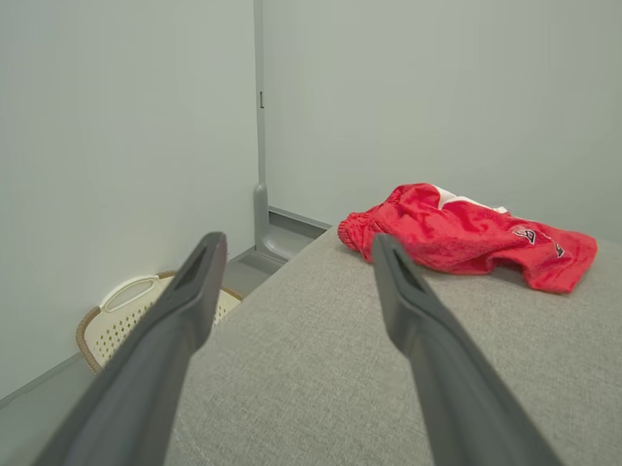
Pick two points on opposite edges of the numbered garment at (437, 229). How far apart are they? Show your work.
Physical size: about 26.1 cm
Edge pixels: (350, 215), (595, 255)
Size in the image = sqrt((595 - 350)^2 + (255 - 215)^2) = 248 px
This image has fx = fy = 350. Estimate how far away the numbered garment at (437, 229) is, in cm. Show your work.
Distance = focal length * physical size / size in the image = 350 * 26.1 / 248 = 36.8 cm
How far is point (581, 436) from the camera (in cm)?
21.9
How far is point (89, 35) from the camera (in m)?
0.467
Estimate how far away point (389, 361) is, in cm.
27.5
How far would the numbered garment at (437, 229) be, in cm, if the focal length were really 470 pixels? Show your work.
Distance = focal length * physical size / size in the image = 470 * 26.1 / 248 = 49.5 cm
